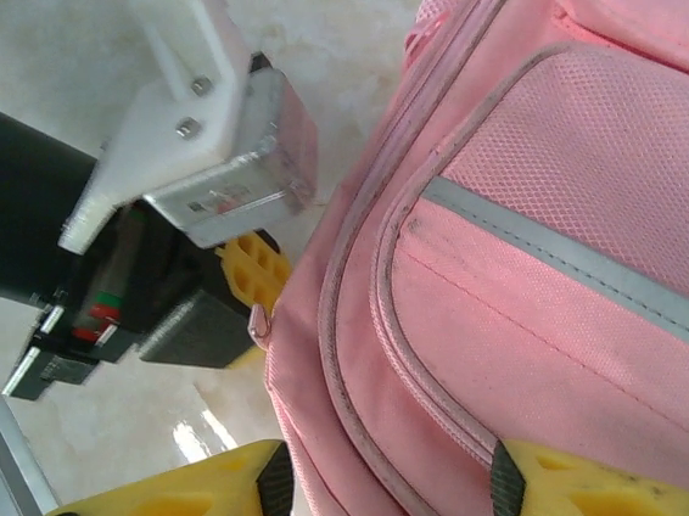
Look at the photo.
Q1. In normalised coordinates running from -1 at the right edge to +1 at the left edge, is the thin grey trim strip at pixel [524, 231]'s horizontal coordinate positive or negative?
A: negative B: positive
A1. A

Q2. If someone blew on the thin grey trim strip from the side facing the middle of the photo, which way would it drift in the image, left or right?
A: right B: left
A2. A

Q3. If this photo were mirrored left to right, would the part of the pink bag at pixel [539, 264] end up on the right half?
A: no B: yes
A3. A

